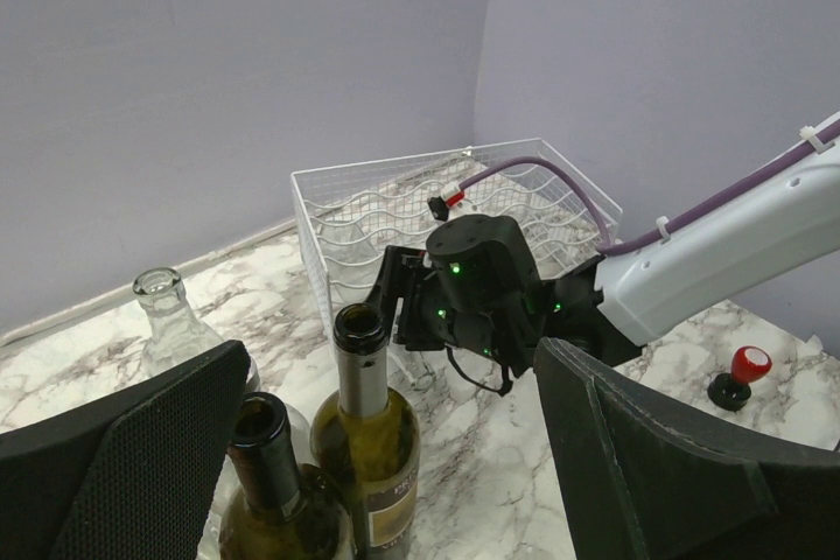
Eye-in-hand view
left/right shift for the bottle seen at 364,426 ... Left by 0.9 inches
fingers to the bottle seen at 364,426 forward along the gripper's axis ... 2.0 inches
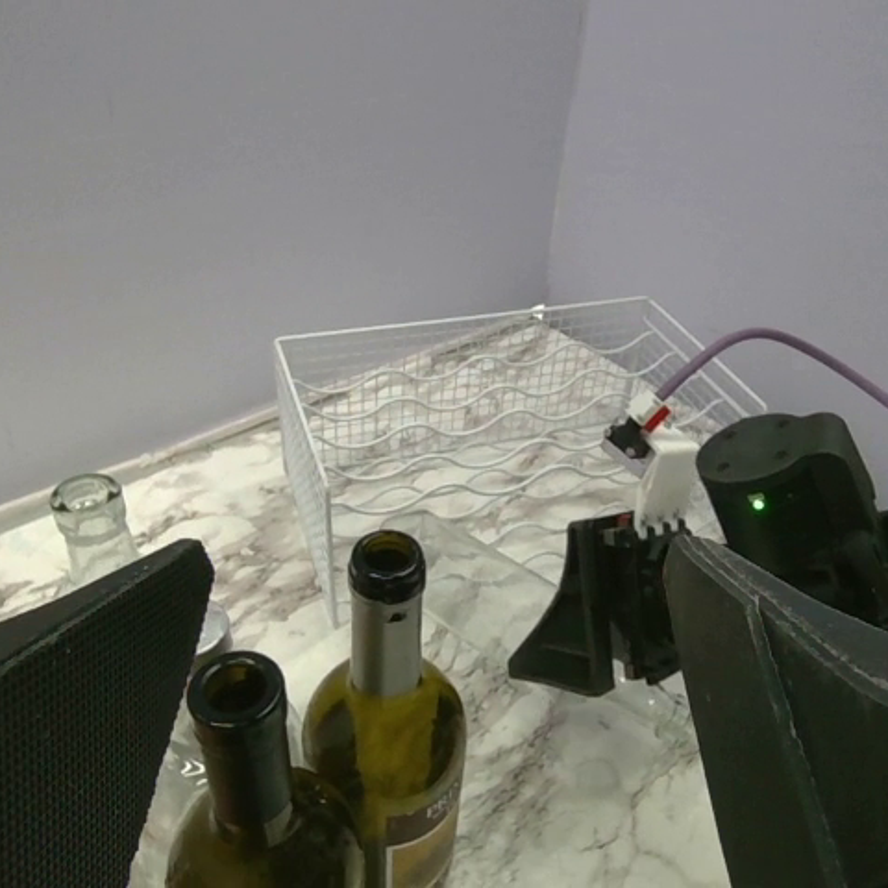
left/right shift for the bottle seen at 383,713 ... Left by 1.2 inches
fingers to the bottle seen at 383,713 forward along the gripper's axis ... 1.9 inches
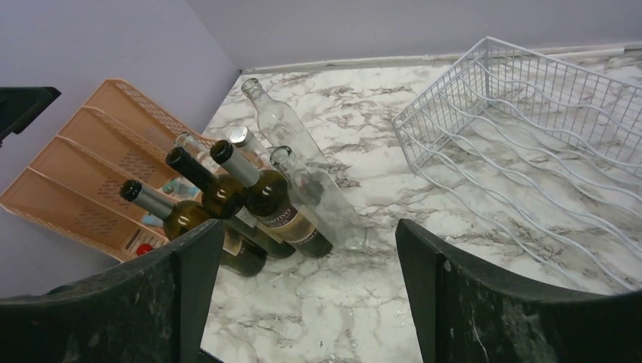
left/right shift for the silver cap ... Left by 4.4 inches
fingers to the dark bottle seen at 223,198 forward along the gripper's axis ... 8.1 inches
